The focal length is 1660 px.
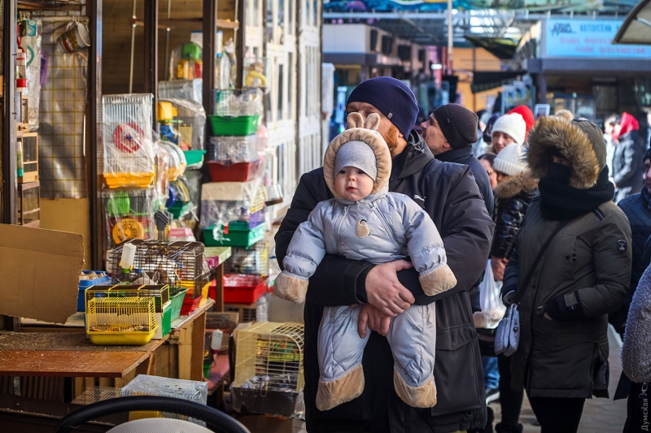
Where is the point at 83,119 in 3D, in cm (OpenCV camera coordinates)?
(-139, -56, 954)

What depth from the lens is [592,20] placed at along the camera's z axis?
3411cm

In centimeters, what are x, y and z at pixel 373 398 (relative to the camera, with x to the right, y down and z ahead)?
(15, 58, 530)

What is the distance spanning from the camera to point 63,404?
6498mm

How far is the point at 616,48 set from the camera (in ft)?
109

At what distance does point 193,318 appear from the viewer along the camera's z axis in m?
8.12

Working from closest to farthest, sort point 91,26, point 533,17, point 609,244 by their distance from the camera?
point 609,244, point 91,26, point 533,17

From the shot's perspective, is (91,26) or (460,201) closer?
(460,201)

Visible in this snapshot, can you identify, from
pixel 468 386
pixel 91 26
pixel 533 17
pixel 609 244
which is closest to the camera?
pixel 468 386

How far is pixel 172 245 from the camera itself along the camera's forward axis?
346 inches

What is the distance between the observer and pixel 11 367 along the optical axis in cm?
633

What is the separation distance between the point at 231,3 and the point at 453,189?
9.75 m

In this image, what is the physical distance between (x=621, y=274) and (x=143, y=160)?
3.33 metres

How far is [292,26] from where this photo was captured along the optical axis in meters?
22.5

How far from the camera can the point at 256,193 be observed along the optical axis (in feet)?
45.1

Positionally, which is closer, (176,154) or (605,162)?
(605,162)

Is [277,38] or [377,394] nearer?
[377,394]

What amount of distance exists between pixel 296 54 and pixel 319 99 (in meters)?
4.10

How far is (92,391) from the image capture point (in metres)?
7.83

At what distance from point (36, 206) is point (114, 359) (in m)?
2.03

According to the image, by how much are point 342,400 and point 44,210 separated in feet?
15.8

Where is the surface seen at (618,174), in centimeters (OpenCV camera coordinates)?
(413, -60, 2345)

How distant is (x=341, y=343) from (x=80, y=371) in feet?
4.81
